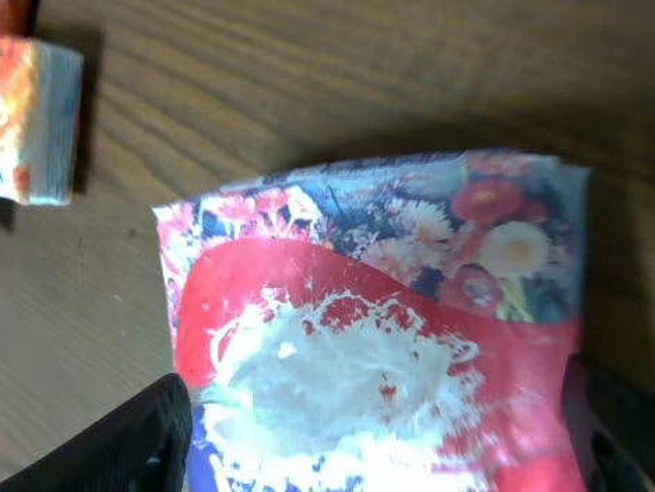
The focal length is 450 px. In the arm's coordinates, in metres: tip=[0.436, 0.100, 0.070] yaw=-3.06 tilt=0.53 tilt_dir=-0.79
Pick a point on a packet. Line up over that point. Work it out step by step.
Packet: pixel (368, 310)
Spot straight below the gripper: (380, 385)
Offset right in the image ≈ -0.005 m
Offset up in the image ≈ 0.017 m
Image right, in the arm's axes = (cos(yaw), sin(yaw)) = (cos(-3.06), sin(-3.06)) = (-0.997, -0.082)
Image up, in the arm's axes = (-sin(yaw), cos(yaw)) = (0.082, -0.997)
Move = offset right × image right + offset up × image up = -0.005 × (-0.997, -0.082) + 0.017 × (0.082, -0.997) = (0.006, -0.017) m
New position = tip + move = (0.436, 0.100) + (0.006, -0.017) = (0.442, 0.083) m
Length of the move = √(0.006² + (-0.017)²) = 0.018 m
Lined up to begin with (within 0.02 m)? 0.018 < 0.02, so yes
